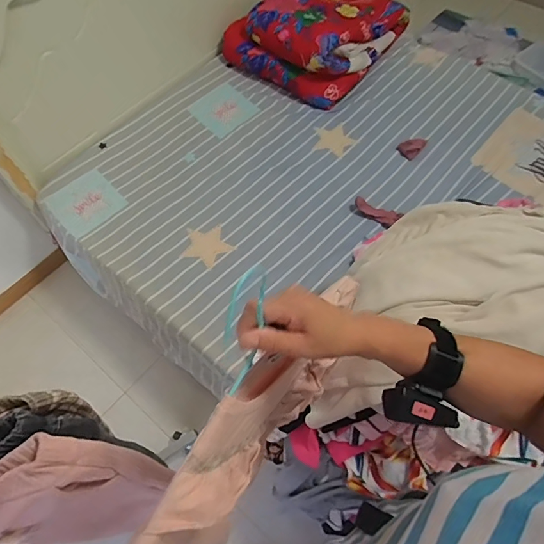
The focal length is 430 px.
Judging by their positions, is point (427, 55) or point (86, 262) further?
point (427, 55)

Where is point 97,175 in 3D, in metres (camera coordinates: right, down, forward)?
(-0.598, -0.332, 1.450)

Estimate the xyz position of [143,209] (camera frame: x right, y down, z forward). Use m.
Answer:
(-0.430, -0.208, 1.411)

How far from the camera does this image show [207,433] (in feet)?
1.241

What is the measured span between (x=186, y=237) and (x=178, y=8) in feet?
2.678

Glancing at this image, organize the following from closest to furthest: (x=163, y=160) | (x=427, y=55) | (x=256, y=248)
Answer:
(x=256, y=248), (x=163, y=160), (x=427, y=55)

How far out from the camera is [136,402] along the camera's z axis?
4.956ft

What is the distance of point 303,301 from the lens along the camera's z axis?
38.3cm

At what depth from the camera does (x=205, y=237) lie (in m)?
1.318

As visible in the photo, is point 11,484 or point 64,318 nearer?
point 11,484

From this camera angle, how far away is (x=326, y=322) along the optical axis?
1.283 ft

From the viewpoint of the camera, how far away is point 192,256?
1.282 m

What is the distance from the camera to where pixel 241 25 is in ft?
5.200

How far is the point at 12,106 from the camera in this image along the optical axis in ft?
4.008

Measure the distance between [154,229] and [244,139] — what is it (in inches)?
18.39

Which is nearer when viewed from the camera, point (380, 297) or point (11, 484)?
point (11, 484)

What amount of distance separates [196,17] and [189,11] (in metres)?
0.038

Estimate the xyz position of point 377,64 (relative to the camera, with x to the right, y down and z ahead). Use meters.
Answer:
(0.415, -0.812, 1.669)

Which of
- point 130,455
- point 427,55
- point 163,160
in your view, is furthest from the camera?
point 427,55

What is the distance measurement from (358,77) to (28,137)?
112.7 centimetres

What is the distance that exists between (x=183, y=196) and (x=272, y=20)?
70.6 cm

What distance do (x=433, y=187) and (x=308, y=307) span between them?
48.89 inches

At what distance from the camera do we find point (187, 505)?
1.176 ft
